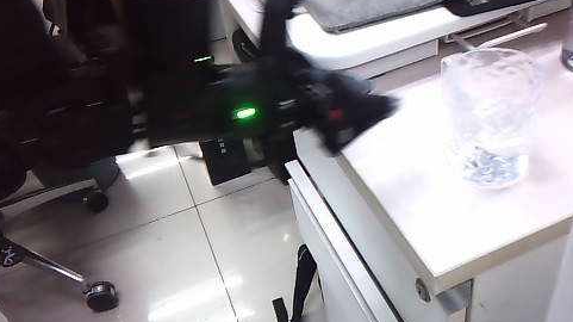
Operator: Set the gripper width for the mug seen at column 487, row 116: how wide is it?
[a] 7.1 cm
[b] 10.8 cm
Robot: [a] 7.1 cm
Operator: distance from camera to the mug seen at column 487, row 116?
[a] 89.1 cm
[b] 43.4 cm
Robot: [b] 43.4 cm
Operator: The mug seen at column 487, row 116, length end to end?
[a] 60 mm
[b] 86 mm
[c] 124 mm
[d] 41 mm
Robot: [c] 124 mm
